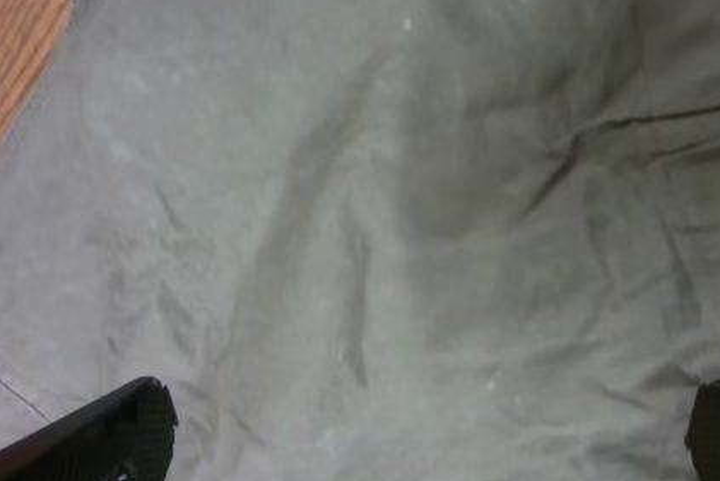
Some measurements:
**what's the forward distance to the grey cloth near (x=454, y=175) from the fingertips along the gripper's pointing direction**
0.118 m ahead.

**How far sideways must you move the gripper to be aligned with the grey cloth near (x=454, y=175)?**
0.008 m to the right, roughly.

